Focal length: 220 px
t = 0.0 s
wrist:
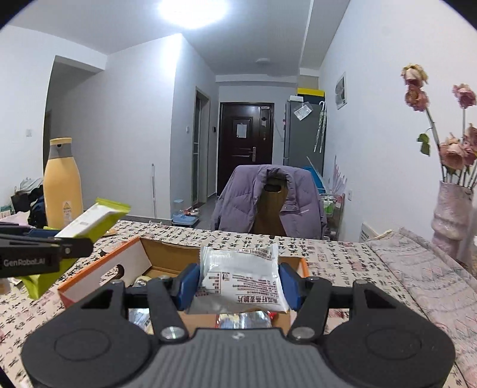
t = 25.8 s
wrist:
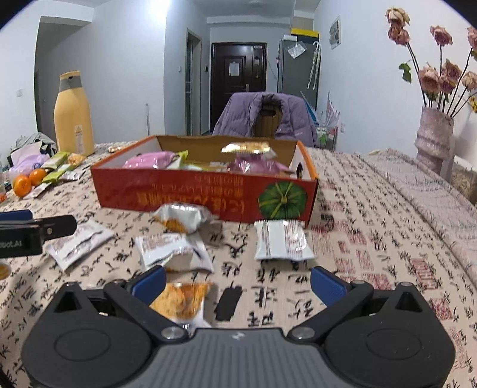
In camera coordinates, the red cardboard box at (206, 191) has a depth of 0.27 meters.
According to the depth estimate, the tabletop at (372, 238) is 0.26 meters from the camera.
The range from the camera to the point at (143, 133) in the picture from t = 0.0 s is 2.59 meters.
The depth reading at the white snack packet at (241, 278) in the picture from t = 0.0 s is 0.13 meters.
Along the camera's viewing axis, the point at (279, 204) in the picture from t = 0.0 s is 1.17 meters out.
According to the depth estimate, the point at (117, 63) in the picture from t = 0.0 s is 2.36 meters from the camera.
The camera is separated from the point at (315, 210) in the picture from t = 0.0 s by 1.13 meters.
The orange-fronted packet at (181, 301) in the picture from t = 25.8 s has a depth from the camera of 0.16 meters.
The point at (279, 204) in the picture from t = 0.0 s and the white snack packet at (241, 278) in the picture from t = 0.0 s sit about 1.07 meters from each other.
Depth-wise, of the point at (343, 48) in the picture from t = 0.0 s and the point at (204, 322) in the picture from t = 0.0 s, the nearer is the point at (204, 322) in the picture from t = 0.0 s.
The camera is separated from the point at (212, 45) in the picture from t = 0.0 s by 2.68 meters.
